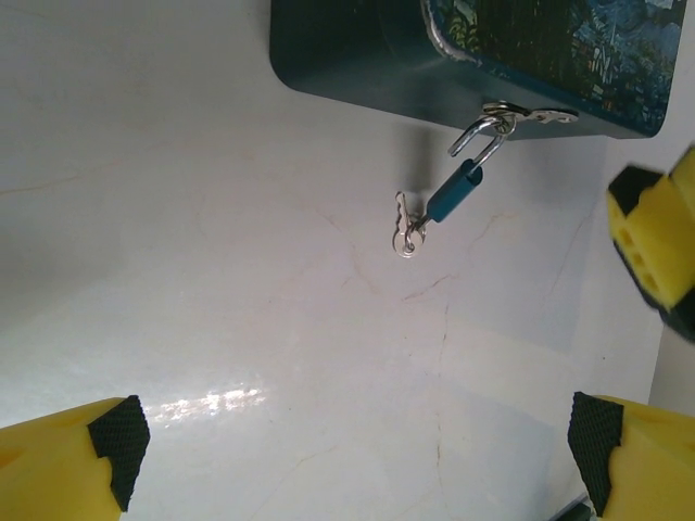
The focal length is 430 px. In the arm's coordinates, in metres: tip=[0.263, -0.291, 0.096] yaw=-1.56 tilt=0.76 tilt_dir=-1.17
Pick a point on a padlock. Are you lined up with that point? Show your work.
Padlock: pixel (453, 193)
Going straight down, the gripper lands at: (208, 328)
Error right in the picture ≈ 0.103 m
Error up in the picture ≈ 0.045 m
Picture right, in the arm's axes = (cos(yaw), sin(yaw)) = (cos(-1.56), sin(-1.56)) = (0.011, -1.000)
Picture up, in the arm's axes = (-sin(yaw), cos(yaw)) = (1.000, 0.011)
Move = error right × picture right + error up × picture up = 0.103 × (0.011, -1.000) + 0.045 × (1.000, 0.011) = (0.046, -0.103) m
Target = tip + move = (0.263, -0.291) + (0.046, -0.103) = (0.309, -0.394) m
Distance to move = √(0.046² + (-0.103)²) = 0.113 m
Lined up (within 0.02 m)? 0.113 ≥ 0.02, so no
